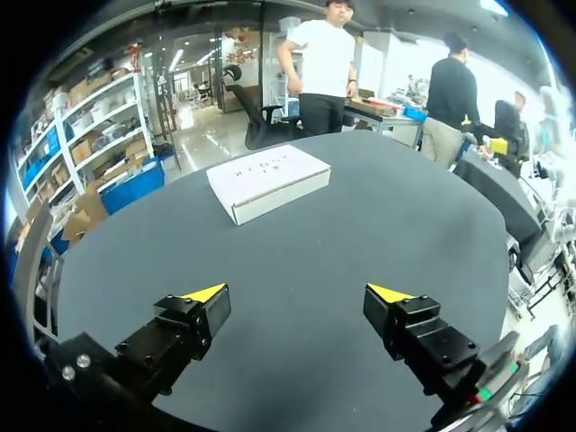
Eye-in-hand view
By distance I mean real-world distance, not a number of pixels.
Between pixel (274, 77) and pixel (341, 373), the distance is 339.5 cm.
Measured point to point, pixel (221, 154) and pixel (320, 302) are 241.6 cm apart.
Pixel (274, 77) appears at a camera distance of 240.9 cm.
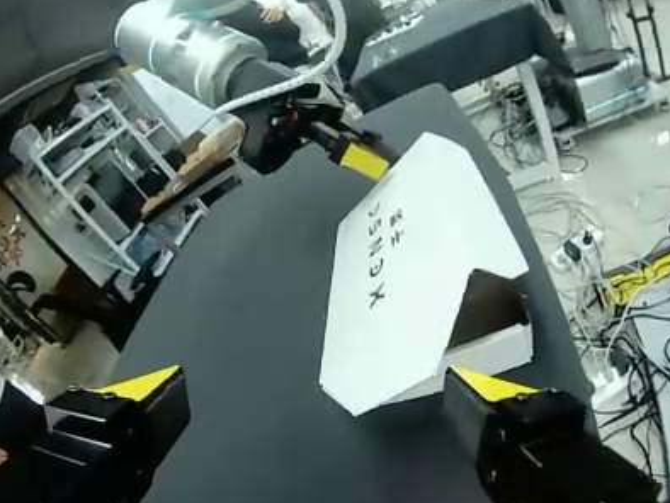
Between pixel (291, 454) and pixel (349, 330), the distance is 12.0 cm.
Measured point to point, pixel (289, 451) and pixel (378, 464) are 8.4 cm apart.
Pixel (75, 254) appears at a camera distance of 265.5 cm.
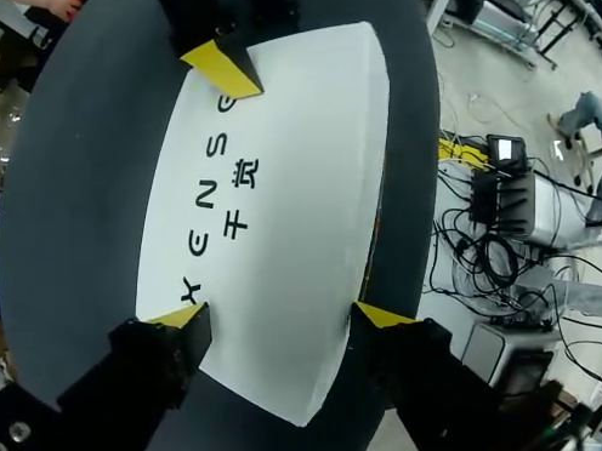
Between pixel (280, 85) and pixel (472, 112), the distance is 124.2 cm.
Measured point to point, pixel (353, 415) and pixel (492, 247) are 92.3 cm apart.
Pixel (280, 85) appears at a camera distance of 11.4 cm.
